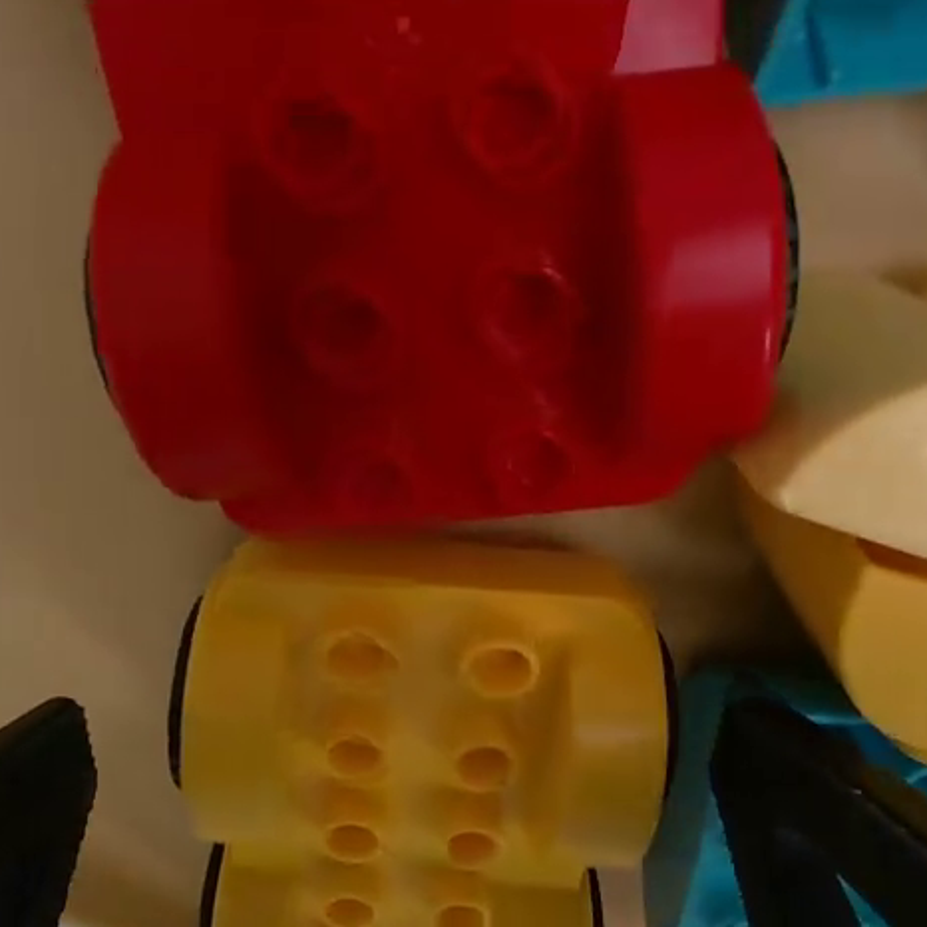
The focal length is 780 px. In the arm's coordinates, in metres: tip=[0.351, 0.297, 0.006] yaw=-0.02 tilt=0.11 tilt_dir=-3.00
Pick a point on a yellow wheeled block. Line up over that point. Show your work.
Yellow wheeled block: pixel (420, 699)
Where the gripper would land: (404, 738)
Gap right in the image ~ 0.002 m
Gap up in the image ~ 0.009 m
Image right, in the arm's axes = (cos(yaw), sin(yaw)) = (cos(-0.02), sin(-0.02)) = (1.000, -0.020)
Image up, in the arm's axes = (-sin(yaw), cos(yaw)) = (0.020, 1.000)
Move = gap right * image right + gap up * image up = 0.002 * (1.000, -0.020) + 0.009 * (0.020, 1.000) = (0.002, 0.009) m
New position = tip + move = (0.351, 0.297) + (0.002, 0.009) = (0.353, 0.306) m
Length of the move = sqrt(0.002**2 + 0.009**2) = 0.009 m
Lined up to begin with (within 0.02 m)? 0.009 < 0.02, so yes
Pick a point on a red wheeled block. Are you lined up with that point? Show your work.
Red wheeled block: pixel (432, 301)
Where the gripper would land: (404, 738)
Gap right in the image ~ 0.003 m
Gap up in the image ~ 0.056 m
Image right, in the arm's axes = (cos(yaw), sin(yaw)) = (cos(-0.02), sin(-0.02)) = (1.000, -0.020)
Image up, in the arm's axes = (-sin(yaw), cos(yaw)) = (0.020, 1.000)
Move = gap right * image right + gap up * image up = 0.003 * (1.000, -0.020) + 0.056 * (0.020, 1.000) = (0.004, 0.056) m
New position = tip + move = (0.351, 0.297) + (0.004, 0.056) = (0.355, 0.353) m
Length of the move = sqrt(0.004**2 + 0.056**2) = 0.056 m
Lined up (within 0.02 m)? 0.056 >= 0.02, so no
